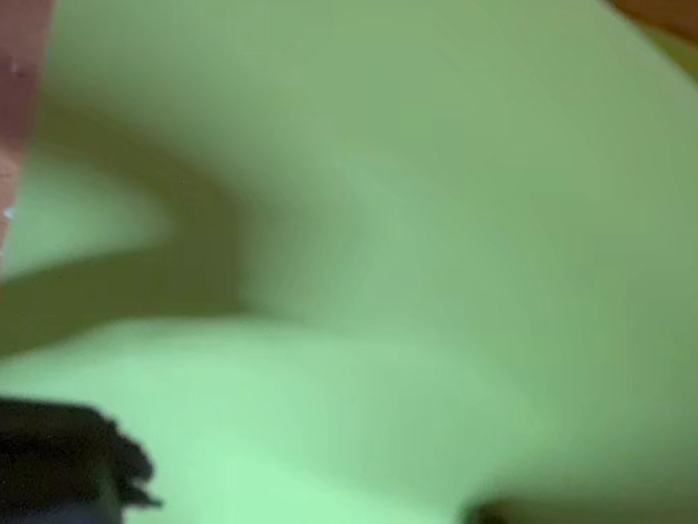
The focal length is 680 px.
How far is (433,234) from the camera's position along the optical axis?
3.26 inches

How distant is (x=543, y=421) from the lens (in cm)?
8.4

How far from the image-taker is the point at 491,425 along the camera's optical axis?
0.089 metres

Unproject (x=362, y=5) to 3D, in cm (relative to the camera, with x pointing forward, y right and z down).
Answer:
(7.7, 0.2, -2.8)

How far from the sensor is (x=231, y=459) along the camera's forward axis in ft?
0.410

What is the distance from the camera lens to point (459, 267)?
0.082 m

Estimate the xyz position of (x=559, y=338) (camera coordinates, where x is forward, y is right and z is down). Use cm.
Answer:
(7.8, 2.5, 0.8)

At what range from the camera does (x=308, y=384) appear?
10.6 cm

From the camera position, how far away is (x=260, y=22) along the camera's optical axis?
0.087 metres

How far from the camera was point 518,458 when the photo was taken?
8.9 cm

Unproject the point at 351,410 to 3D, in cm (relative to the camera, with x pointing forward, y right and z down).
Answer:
(10.3, 0.1, 2.0)

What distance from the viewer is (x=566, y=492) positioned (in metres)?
0.086
